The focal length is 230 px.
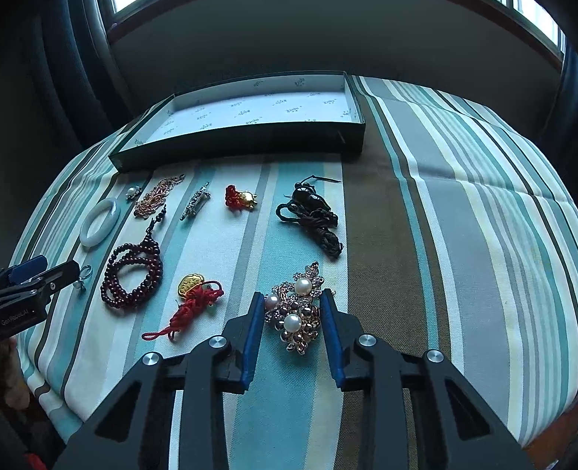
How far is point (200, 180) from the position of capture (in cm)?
21.3

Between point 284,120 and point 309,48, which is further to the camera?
point 309,48

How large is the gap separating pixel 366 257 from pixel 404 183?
87mm

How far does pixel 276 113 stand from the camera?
0.284 m

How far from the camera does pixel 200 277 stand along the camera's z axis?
14.5 cm

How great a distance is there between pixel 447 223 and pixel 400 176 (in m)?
0.061

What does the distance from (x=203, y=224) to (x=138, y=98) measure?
992 millimetres

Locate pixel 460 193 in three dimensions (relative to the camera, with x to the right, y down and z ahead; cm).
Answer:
(16.2, -4.1, 16.8)

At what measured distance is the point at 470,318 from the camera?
4.20 inches

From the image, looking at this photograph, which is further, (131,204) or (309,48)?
(309,48)

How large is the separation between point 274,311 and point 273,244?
52 millimetres

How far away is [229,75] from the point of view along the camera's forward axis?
0.656m

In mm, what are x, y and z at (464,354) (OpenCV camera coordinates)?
(110, 74, 95)

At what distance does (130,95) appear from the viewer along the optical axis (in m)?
0.665

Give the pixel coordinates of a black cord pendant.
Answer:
[313,215]

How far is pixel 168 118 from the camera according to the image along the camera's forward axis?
1.140 feet

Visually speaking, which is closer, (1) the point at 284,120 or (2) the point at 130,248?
(2) the point at 130,248

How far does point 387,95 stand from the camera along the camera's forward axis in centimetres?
35.3
